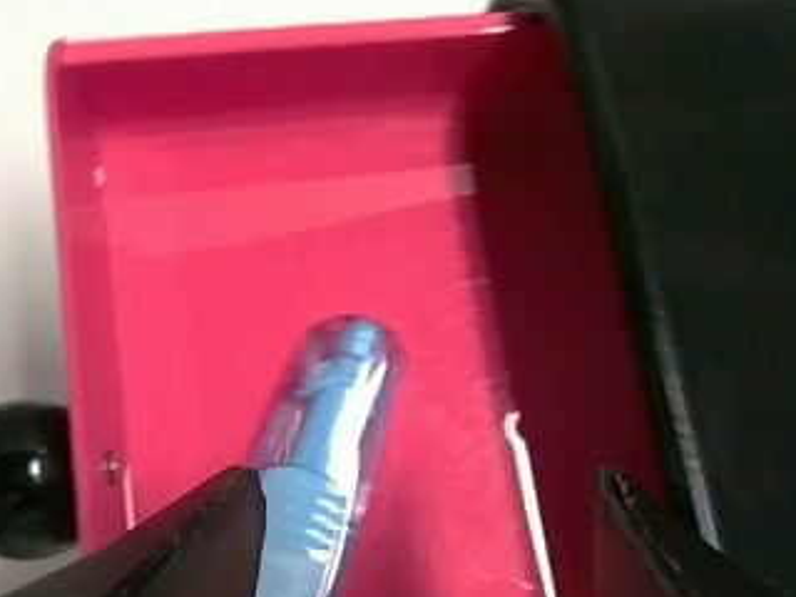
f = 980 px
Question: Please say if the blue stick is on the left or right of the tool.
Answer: Left.

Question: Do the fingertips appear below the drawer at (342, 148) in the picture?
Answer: Yes.

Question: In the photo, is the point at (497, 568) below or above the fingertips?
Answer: Below.

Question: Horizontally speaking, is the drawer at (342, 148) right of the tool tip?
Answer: No.

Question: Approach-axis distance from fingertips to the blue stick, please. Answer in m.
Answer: 0.021 m.

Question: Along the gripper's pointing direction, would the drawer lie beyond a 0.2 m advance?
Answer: No.

